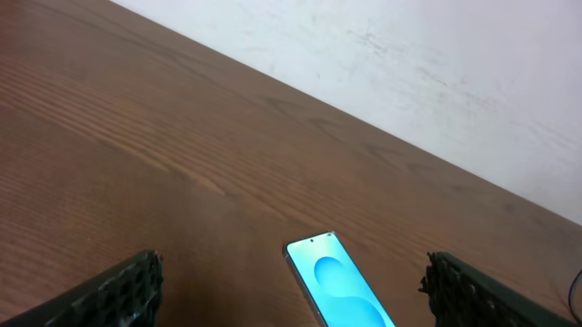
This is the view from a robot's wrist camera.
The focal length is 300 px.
<question>whats the distance to the phone near (341, 282) from the gripper fingers
(Unit: cm)</question>
<answer>20.8 cm.</answer>
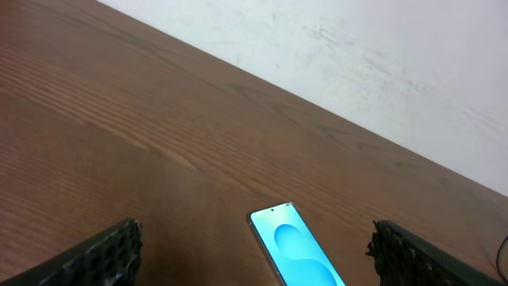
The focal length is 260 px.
<question>whats the distance to the phone near (298, 250) from the gripper fingers
(Unit: cm)</question>
<answer>20.6 cm.</answer>
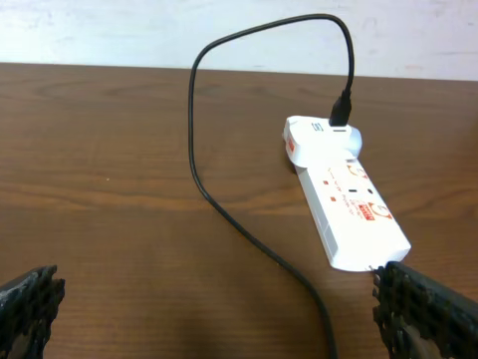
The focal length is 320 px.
<question>whats the distance to the black plug near (340, 108) from the gripper fingers
(Unit: cm)</question>
<answer>26.4 cm.</answer>
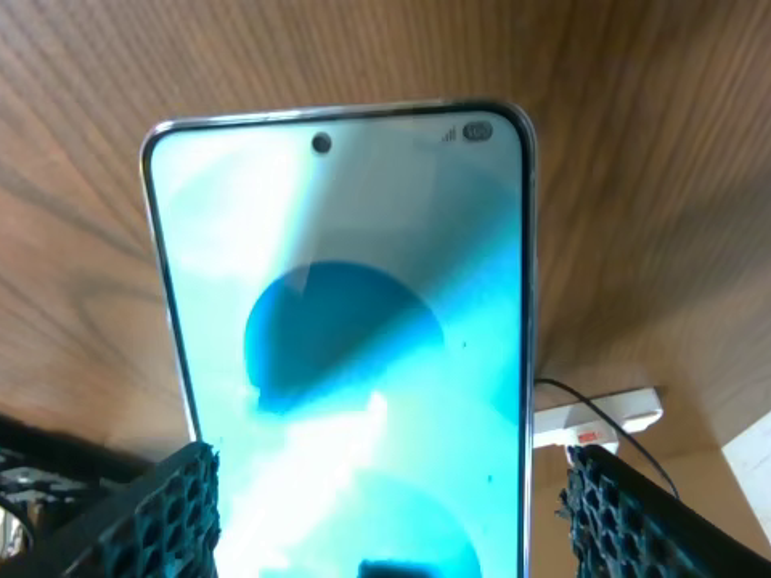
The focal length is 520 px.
<question>whats the distance to the phone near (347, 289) from the gripper fingers
(Unit: cm)</question>
<answer>3.4 cm.</answer>
